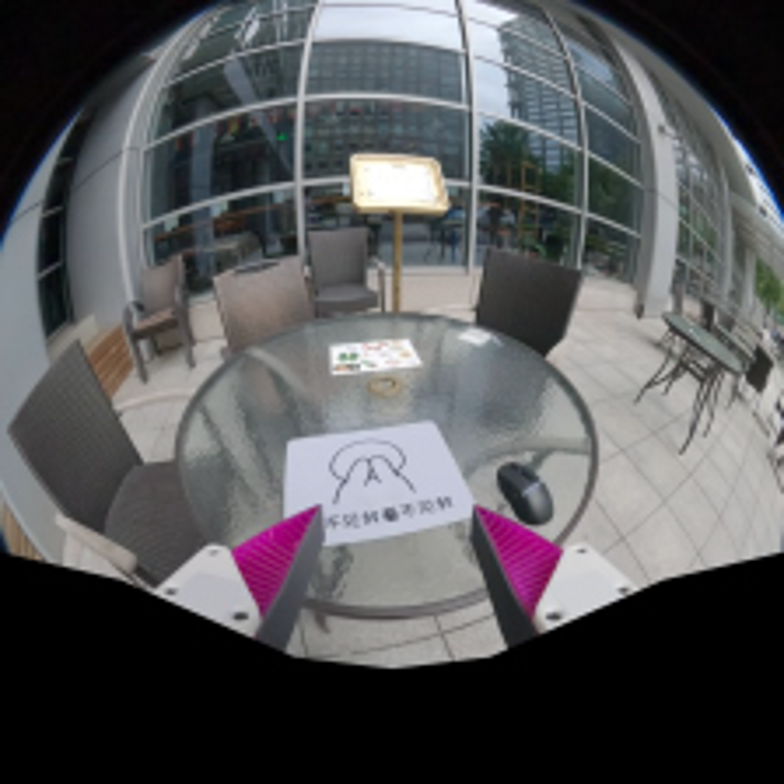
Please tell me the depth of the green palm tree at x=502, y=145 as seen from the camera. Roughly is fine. 2358 millimeters
